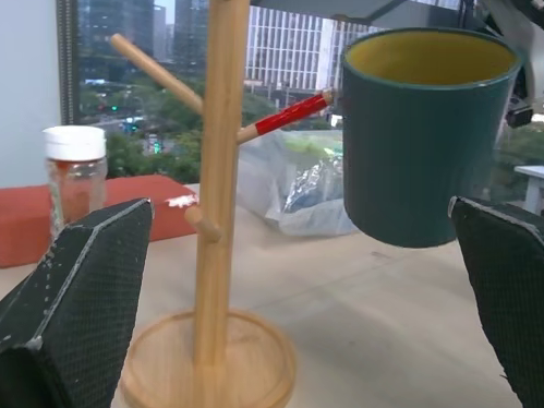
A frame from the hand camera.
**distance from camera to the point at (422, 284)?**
Roughly 47.7cm.

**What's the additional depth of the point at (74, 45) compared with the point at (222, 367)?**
Roughly 41.7cm.

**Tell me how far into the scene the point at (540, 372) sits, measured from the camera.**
Roughly 7.0cm.

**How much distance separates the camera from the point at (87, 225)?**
Roughly 7.4cm.

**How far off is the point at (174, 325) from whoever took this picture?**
Roughly 34.3cm.

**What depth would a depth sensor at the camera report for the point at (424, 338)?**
Roughly 37.5cm.

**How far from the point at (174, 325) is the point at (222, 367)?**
Roughly 6.2cm.

